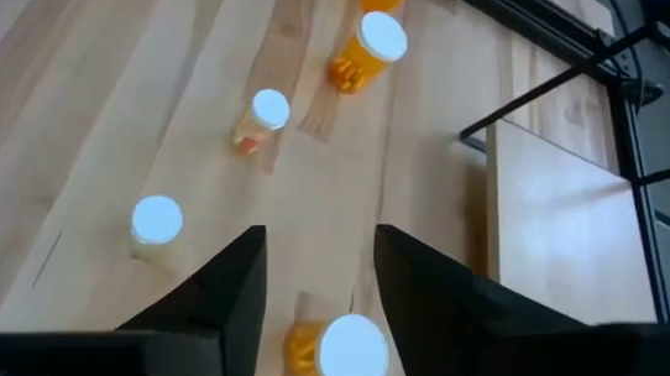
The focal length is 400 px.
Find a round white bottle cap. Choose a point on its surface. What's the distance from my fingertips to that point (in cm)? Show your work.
Where the fingertips would meet: pixel (331, 245), depth ≈ 10.9 cm
Round white bottle cap: pixel (381, 34), depth ≈ 33.2 cm
Ahead = object depth − fingertip depth = 33.2 − 10.9 = 22.3 cm
Right of the fingertips ≈ 6.3 cm
Down from the fingertips ≈ -13.7 cm
Straight-line distance = √(ahead² + right² + down²) = √(22.3² + 6.3² + (-13.7)²) = 26.9 cm
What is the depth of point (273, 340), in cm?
27.8
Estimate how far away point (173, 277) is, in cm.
26.7
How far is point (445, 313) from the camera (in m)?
0.07
